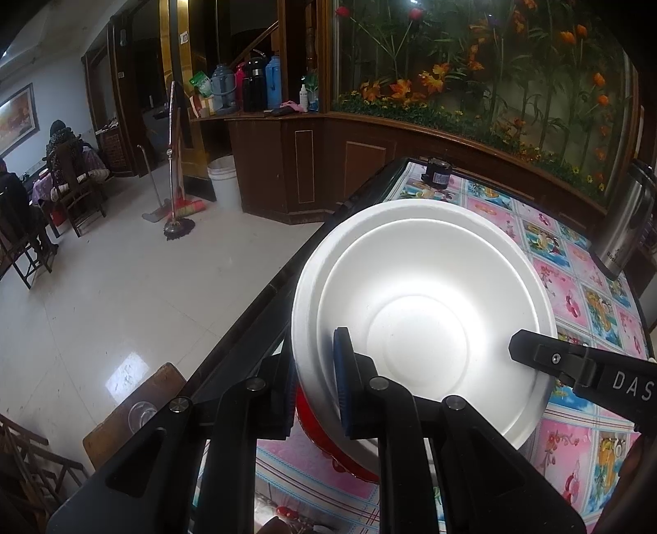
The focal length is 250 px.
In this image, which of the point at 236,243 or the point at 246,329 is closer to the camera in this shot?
the point at 246,329

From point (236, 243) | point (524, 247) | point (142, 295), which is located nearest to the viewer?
point (524, 247)

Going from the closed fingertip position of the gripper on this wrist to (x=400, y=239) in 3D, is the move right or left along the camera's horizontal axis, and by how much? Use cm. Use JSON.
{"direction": "right", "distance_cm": 5.2}

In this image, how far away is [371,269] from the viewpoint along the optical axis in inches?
5.78

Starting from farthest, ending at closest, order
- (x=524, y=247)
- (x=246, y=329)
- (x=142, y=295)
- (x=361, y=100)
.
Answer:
1. (x=142, y=295)
2. (x=361, y=100)
3. (x=524, y=247)
4. (x=246, y=329)

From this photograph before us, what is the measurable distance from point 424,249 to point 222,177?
1788 millimetres

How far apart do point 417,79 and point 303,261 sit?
3.922ft

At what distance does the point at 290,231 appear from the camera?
5.371 ft

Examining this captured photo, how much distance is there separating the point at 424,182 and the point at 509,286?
453mm

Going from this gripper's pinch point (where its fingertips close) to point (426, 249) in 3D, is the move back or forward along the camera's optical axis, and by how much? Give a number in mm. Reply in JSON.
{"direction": "forward", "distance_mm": 22}

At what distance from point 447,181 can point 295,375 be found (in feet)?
1.78

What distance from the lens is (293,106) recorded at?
1.22 metres

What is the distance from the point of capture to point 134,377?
0.89 meters

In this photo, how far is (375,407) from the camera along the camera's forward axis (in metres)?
0.07

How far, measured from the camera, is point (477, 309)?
14.7 cm

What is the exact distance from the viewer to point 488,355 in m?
0.13

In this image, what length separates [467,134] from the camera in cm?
96.8

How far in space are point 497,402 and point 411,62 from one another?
4.551 ft

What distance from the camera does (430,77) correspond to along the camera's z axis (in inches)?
33.51

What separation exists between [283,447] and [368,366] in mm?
141

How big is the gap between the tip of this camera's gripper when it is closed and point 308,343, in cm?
3.2

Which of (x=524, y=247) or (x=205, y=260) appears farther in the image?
(x=205, y=260)

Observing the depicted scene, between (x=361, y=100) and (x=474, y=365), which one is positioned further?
(x=361, y=100)

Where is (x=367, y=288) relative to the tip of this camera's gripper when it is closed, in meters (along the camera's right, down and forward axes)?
(0.031, -0.023, 0.018)

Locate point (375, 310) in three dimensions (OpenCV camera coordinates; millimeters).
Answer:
(37, 26, 153)

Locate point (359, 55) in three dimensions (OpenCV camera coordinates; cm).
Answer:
(23.2, -113.0, 96.9)

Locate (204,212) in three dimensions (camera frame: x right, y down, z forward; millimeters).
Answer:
(-874, -442, 1831)
